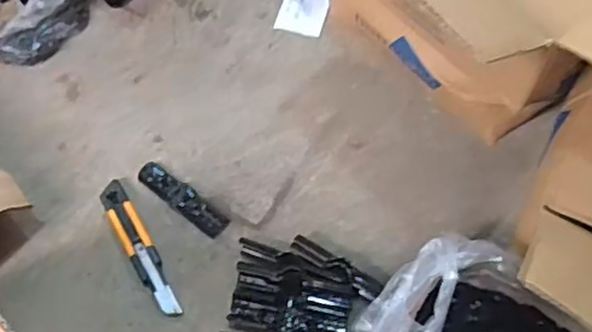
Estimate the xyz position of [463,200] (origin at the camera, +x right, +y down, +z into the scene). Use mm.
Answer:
(209, 43, 844)

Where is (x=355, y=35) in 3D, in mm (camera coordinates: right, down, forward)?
(84, -184, 952)

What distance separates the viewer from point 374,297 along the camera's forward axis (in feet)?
2.440

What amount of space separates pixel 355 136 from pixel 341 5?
18.2 cm

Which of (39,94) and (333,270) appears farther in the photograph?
(39,94)

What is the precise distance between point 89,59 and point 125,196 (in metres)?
0.234

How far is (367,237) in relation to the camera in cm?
81.3

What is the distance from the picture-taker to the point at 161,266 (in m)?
0.791

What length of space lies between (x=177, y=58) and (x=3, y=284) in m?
0.373

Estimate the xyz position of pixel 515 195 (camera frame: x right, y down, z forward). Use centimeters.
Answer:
(26.8, 3.6, 82.4)

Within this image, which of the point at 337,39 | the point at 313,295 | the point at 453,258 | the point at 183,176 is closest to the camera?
the point at 453,258

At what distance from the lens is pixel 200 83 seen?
3.032 feet

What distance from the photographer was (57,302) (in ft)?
2.522

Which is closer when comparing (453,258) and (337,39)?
(453,258)

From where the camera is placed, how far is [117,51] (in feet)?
3.131

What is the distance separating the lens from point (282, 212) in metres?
0.828

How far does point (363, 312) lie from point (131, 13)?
1.816ft

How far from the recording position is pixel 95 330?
75.3 centimetres

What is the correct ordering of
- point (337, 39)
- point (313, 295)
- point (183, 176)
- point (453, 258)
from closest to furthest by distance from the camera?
point (453, 258) → point (313, 295) → point (183, 176) → point (337, 39)

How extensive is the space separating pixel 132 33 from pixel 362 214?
42.7 centimetres

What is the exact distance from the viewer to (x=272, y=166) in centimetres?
86.1

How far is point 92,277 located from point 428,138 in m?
0.445

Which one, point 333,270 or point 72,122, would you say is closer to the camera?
point 333,270
